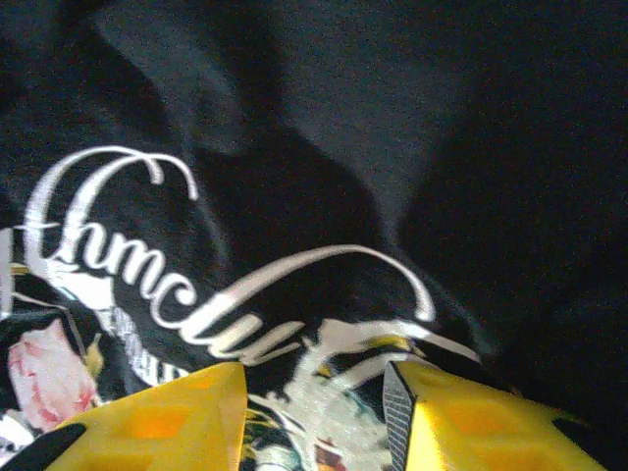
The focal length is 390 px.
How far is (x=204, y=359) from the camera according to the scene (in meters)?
0.118

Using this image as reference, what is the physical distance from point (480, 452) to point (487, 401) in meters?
0.014

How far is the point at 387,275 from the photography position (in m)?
0.093

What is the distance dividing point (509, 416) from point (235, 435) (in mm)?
55

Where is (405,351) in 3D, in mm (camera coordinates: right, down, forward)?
(23, 27, 92)

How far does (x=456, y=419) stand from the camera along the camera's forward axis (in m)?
0.069

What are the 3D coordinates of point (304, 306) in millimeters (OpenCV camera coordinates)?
(-1, 19, 103)

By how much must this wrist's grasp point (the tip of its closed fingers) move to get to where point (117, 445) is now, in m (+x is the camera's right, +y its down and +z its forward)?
(-0.031, -0.003, -0.034)

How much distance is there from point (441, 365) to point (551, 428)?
2.9cm

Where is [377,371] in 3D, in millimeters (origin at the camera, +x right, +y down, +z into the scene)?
(17, 33, 95)

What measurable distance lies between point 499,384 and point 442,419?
0.030m

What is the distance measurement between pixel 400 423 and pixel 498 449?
22 millimetres

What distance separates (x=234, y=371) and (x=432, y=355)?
4.6 centimetres

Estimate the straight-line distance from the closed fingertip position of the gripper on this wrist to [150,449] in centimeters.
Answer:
4.3

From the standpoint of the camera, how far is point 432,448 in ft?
0.193

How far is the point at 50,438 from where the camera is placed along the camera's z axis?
0.199 feet

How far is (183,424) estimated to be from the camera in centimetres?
6.6

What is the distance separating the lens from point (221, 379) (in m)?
0.079

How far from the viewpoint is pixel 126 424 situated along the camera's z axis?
2.60 inches

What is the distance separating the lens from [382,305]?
0.093 metres
